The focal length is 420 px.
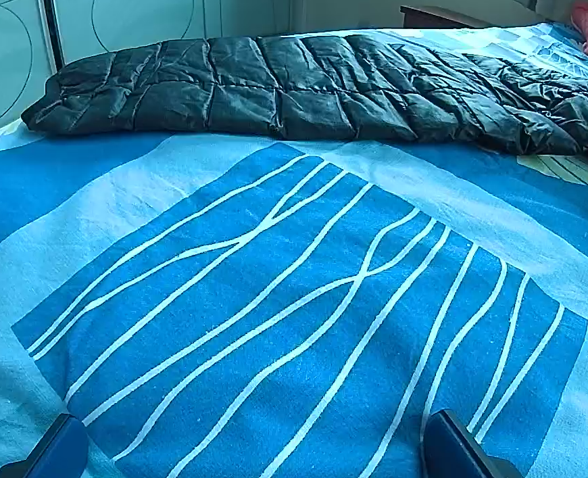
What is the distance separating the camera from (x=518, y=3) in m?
1.350

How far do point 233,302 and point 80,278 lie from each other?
0.059 m

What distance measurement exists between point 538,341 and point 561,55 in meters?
0.928

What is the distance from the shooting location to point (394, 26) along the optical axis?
1822 mm

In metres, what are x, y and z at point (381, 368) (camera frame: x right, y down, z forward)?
(0.026, 0.037, 0.115)

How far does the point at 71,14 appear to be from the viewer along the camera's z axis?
4.118ft

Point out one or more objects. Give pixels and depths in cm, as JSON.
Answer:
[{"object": "black puffer jacket", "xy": [319, 88], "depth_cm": 23.9}, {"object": "blue patterned bedspread", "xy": [251, 325], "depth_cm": 12.4}]

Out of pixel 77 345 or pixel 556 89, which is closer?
pixel 77 345

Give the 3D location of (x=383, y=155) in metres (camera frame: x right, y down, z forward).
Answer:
(0.045, -0.043, 0.201)

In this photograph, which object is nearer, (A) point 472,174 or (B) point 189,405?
(B) point 189,405

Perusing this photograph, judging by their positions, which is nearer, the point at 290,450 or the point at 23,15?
the point at 290,450

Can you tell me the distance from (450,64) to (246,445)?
0.324 meters

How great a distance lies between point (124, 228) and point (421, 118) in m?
0.162

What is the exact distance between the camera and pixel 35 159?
0.636 feet

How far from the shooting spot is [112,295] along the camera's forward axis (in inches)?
5.14

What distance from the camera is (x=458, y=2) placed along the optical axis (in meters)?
1.542

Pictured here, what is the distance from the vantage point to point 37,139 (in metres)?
0.209

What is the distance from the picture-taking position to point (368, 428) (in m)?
0.101
